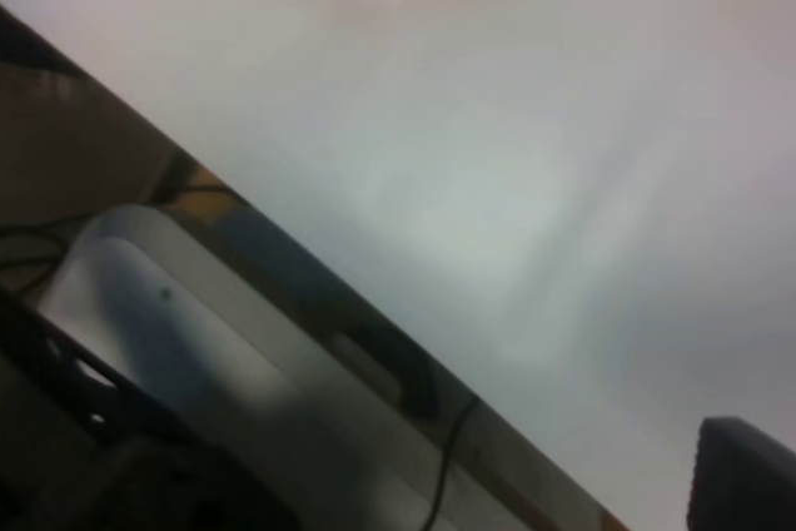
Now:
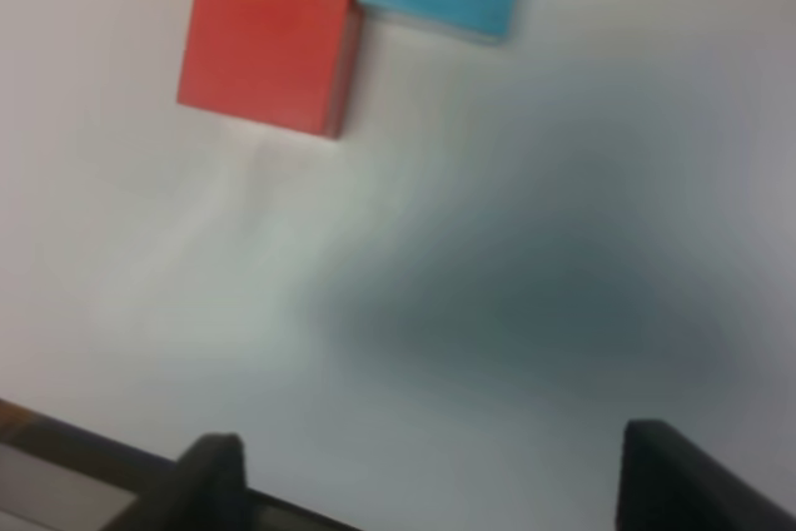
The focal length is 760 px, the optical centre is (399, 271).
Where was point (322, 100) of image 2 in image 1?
out of view
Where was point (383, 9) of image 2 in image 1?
out of view
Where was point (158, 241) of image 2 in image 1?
[260, 48]
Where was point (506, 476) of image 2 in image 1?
[443, 283]
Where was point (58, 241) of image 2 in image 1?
[200, 33]
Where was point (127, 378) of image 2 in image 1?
[216, 139]
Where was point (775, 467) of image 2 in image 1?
[644, 336]
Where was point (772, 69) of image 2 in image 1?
[731, 19]
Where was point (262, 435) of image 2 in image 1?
[289, 204]
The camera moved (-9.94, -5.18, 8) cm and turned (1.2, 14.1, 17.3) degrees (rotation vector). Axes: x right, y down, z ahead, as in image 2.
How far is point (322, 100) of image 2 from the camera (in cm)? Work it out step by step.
Match in image 1: out of view, so can't triangulate
Depth by eye ≈ 20.4 cm
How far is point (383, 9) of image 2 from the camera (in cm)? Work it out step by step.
Match in image 1: out of view, so can't triangulate
Depth by eye ≈ 20.6 cm
